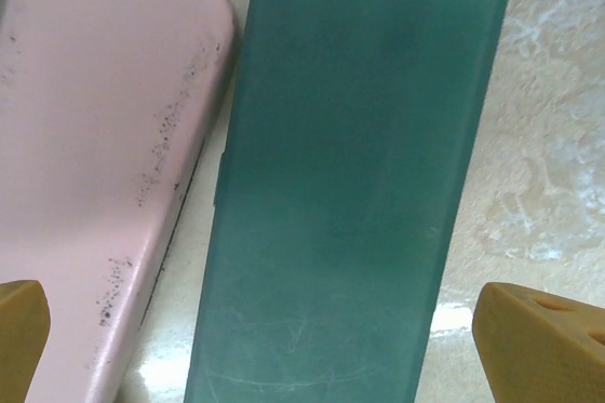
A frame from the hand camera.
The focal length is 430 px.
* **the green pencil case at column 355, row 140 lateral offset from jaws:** right: 2.7 cm
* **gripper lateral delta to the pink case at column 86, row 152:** left: 5.2 cm
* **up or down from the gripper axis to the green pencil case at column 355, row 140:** up
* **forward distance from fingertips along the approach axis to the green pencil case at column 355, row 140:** 3.9 cm
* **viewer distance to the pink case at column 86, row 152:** 12.6 cm
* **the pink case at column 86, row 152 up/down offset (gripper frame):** up: 1.5 cm
